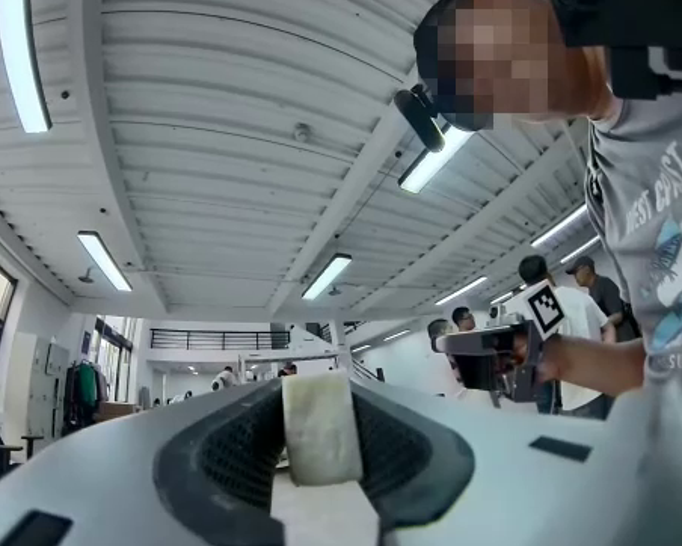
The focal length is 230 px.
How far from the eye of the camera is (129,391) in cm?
476.9

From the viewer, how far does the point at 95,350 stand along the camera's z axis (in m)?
3.460

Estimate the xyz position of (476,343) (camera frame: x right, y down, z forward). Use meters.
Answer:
(0.188, 0.095, 0.293)

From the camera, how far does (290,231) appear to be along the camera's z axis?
8.179ft

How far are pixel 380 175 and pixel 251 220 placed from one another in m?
1.354

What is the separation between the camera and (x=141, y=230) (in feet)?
6.029

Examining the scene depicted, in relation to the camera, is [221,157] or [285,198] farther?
[285,198]

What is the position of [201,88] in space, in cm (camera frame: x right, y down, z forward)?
(-81.3, -115.9, 100.6)

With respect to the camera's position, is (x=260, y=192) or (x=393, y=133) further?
(x=260, y=192)

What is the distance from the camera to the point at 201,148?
1.364m

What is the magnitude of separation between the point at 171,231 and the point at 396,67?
2500mm

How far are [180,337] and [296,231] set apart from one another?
16.004 ft

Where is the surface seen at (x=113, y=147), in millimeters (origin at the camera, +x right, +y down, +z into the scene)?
(-1597, -937, 1030)

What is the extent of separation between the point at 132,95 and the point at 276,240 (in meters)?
1.972

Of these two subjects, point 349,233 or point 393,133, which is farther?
point 349,233

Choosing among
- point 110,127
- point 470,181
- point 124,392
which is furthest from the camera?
point 124,392

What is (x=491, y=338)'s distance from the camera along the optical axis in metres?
0.287

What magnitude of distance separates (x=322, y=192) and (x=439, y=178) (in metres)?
1.221

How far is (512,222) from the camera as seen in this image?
329.0cm

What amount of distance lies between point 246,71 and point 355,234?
2.057 metres

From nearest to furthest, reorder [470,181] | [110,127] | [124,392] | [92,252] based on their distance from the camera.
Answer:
[110,127] → [92,252] → [470,181] → [124,392]

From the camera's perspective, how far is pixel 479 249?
3.912 m

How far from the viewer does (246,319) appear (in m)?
4.154
